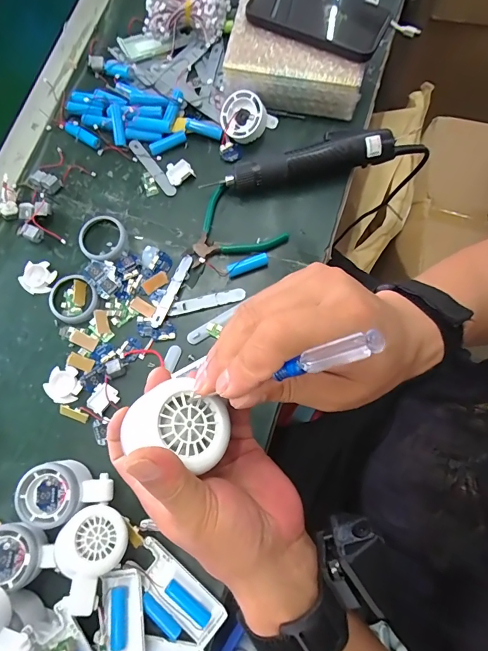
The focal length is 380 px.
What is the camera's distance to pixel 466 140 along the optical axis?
2.950 feet

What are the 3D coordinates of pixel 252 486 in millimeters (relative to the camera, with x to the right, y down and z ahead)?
(5, 109, 257)

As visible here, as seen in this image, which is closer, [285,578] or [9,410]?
[285,578]

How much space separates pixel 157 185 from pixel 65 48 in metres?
0.247

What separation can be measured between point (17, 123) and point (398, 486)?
625 millimetres

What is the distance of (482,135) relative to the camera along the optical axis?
0.892 m

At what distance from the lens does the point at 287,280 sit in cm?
22.8

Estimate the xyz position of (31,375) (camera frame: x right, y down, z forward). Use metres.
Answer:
(-0.245, 0.058, 0.427)

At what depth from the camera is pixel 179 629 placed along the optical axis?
0.358 metres

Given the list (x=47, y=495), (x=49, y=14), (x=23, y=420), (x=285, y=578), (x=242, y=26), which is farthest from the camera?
(x=49, y=14)

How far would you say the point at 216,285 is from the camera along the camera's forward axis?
0.464 meters

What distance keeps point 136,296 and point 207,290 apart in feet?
0.278

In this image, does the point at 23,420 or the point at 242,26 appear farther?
the point at 242,26

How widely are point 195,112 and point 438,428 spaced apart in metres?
0.477

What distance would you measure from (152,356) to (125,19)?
1.564ft

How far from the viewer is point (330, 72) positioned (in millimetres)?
473

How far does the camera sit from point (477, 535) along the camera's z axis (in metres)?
0.258

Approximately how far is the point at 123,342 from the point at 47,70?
39.3 cm

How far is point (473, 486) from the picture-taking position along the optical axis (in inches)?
11.02

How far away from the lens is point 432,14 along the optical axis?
0.965 m

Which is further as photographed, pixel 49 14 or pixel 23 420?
pixel 49 14

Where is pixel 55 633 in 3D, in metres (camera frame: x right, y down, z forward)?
(-0.172, 0.280, 0.332)

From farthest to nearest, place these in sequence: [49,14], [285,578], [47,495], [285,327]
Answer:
[49,14], [47,495], [285,578], [285,327]
